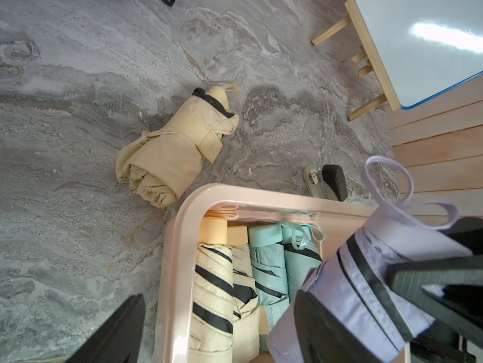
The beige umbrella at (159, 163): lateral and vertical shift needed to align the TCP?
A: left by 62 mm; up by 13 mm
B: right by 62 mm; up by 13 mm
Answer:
A
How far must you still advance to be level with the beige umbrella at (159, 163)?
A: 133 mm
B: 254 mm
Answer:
A
